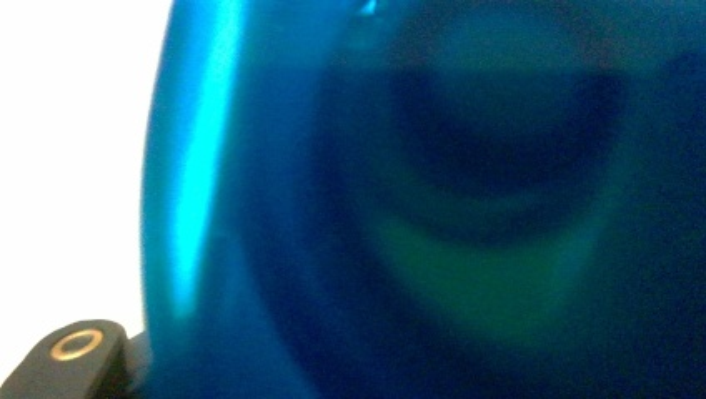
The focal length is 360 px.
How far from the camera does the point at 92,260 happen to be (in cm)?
21.9

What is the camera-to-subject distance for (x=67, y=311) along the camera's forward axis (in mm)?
212

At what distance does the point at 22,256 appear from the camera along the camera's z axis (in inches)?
8.80

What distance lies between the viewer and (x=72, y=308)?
8.38 inches

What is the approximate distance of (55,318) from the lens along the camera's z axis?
212mm

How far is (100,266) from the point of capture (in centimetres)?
21.7

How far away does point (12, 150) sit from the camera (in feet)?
0.80

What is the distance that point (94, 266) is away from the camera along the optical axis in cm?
21.8

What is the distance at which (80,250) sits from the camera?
22.1 centimetres
